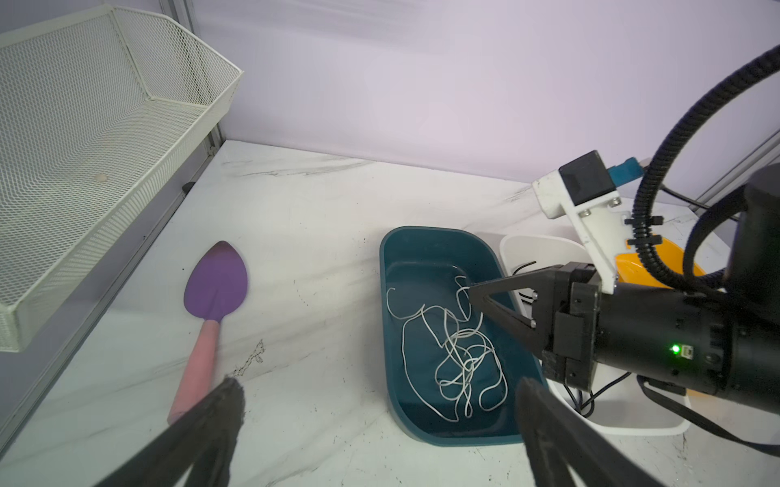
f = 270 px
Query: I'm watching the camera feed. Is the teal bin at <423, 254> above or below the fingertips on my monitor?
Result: In the 2D image, the teal bin at <423, 254> is above the fingertips.
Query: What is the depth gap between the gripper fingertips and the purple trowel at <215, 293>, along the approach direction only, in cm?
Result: 22.1 centimeters along the approach axis.
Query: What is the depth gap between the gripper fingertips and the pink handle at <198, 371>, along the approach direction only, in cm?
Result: 12.7 centimeters along the approach axis.
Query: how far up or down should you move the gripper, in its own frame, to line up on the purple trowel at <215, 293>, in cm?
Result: The up/down offset of the purple trowel at <215, 293> from the tool axis, in the gripper's own frame, is 12.2 centimeters down.
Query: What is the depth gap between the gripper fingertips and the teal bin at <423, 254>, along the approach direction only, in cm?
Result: 30.2 centimeters along the approach axis.
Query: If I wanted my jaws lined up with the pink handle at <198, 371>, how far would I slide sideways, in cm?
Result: Roughly 17.7 centimeters to the left for the pink handle at <198, 371>.
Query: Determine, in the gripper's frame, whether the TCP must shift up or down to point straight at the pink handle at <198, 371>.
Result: For pointing at the pink handle at <198, 371>, the required vertical shift in the gripper frame is down.
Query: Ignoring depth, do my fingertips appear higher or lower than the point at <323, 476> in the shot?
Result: In the shot, the fingertips appear higher than the point at <323, 476>.
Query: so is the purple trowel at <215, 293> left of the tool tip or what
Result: yes
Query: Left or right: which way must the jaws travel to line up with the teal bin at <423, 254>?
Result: Pretty sure it's right.
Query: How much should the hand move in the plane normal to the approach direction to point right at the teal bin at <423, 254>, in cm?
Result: The alignment correction needed for the teal bin at <423, 254> in the gripper's frame is 6.7 centimeters to the right and 11.8 centimeters down.
